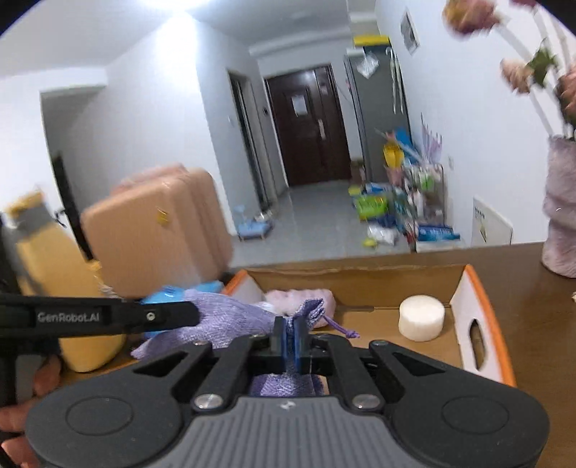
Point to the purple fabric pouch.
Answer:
[230,320]

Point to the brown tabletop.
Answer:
[533,306]

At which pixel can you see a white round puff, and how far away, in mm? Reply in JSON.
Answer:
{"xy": [420, 322], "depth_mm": 284}

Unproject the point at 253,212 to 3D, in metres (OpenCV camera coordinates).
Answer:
(-0.455, -0.610, 3.372)

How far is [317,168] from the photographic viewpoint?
4.432m

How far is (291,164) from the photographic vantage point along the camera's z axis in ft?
14.728

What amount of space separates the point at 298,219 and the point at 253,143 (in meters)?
1.382

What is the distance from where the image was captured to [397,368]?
0.228 feet

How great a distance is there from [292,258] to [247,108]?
2511 mm

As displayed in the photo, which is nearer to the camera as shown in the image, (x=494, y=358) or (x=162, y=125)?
(x=494, y=358)

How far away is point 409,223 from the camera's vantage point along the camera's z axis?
1.994m

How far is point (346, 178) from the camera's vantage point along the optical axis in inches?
173.17

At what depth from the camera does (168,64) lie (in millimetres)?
2058

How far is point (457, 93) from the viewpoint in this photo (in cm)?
101.5

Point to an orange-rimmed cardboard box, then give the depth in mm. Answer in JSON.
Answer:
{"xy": [482, 306], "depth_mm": 227}

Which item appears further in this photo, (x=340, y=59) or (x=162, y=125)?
(x=340, y=59)

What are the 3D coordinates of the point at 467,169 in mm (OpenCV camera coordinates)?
(980, -499, 1176)

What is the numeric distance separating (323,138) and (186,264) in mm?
4323

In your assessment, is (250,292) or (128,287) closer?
(250,292)

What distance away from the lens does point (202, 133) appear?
2381 millimetres

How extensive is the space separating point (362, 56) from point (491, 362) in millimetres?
2955
